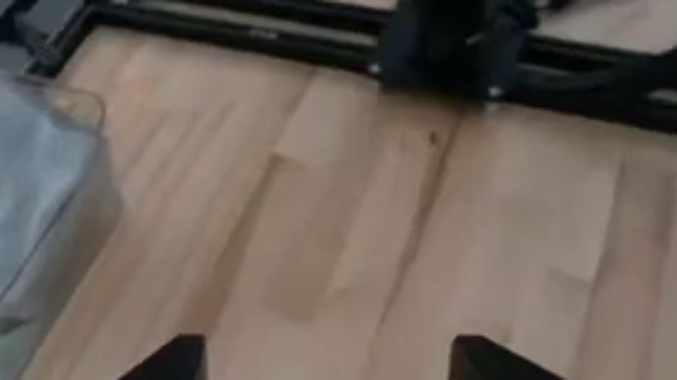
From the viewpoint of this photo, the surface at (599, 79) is 69.6 cm away.
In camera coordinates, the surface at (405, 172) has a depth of 68.2 cm.
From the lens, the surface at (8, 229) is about 54.3 cm away.
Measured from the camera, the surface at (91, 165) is 56.7 cm away.
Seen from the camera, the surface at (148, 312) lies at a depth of 59.7 cm.
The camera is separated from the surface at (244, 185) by 67.8 cm.
